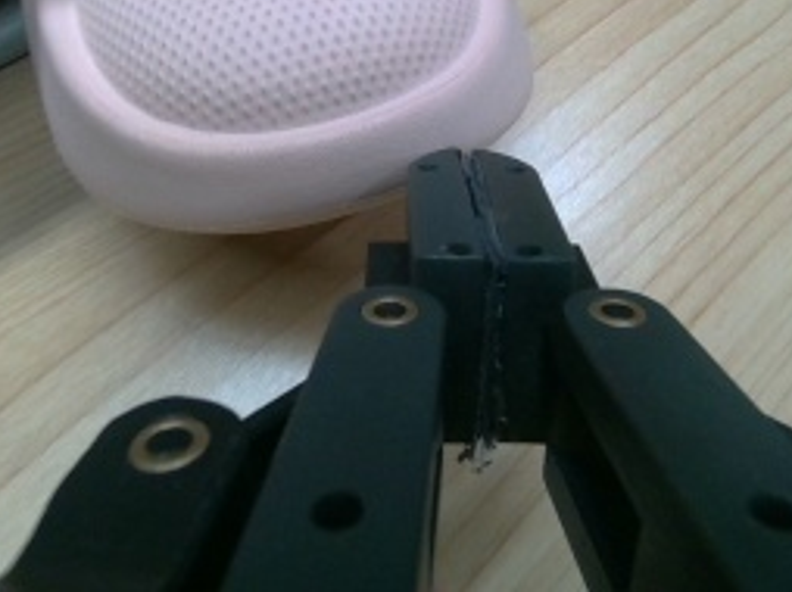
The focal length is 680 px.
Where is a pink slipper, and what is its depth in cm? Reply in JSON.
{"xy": [275, 32], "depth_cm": 10.2}
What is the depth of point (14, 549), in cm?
10.7
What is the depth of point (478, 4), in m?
0.109
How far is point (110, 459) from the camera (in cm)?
5.6
